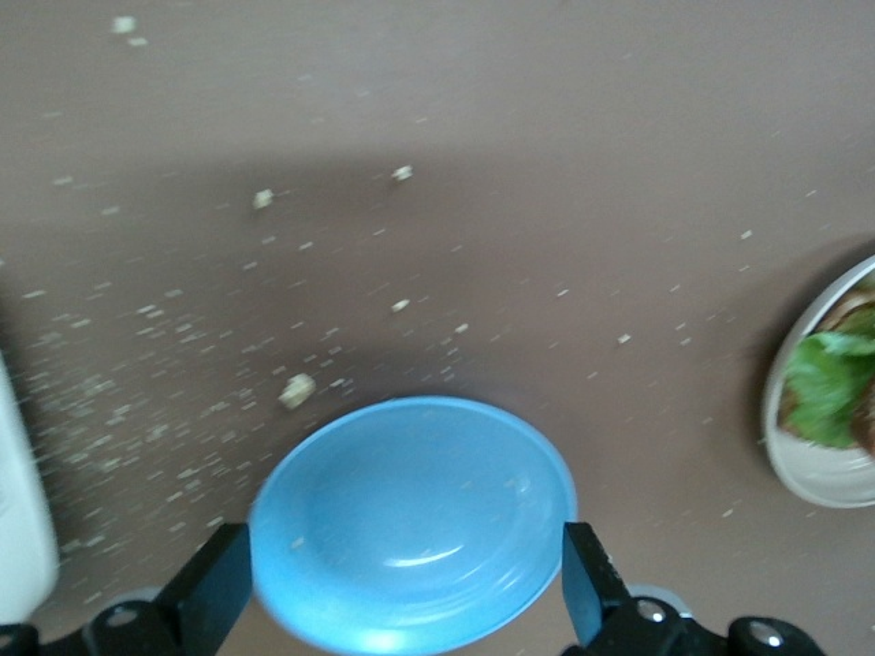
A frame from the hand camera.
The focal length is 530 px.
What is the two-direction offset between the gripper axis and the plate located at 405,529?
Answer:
The alignment correction needed for the plate located at 405,529 in the tool frame is 0.5 inches left and 3.1 inches down.
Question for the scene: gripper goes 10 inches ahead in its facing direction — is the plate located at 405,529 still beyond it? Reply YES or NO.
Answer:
NO
